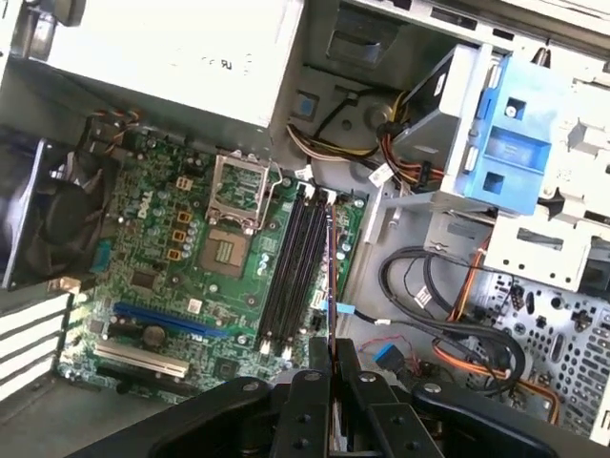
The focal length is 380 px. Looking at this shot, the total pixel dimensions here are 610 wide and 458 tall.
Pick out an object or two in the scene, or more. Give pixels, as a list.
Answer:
- ram (330, 277)

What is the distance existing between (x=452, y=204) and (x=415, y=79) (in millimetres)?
127

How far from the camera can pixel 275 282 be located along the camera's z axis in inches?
14.01

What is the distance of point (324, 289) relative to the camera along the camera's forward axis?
35.5 cm

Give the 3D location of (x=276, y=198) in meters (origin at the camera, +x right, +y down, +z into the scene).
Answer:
(-0.027, -0.032, 0.352)

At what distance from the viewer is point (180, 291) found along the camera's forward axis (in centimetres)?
35.9

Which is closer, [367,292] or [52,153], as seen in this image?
[52,153]

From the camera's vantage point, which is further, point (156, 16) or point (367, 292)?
point (367, 292)

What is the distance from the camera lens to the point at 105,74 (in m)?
0.210

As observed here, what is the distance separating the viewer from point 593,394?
0.238m

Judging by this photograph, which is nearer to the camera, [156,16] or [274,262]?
[156,16]

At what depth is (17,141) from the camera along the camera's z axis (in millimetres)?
217

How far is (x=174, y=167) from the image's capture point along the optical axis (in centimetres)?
35.3

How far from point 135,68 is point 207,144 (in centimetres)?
15.2

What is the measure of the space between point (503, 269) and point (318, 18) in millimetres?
198

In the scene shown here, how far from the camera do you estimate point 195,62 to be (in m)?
0.212

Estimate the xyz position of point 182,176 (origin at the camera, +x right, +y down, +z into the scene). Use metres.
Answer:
(-0.116, -0.054, 0.353)

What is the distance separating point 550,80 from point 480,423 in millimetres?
200
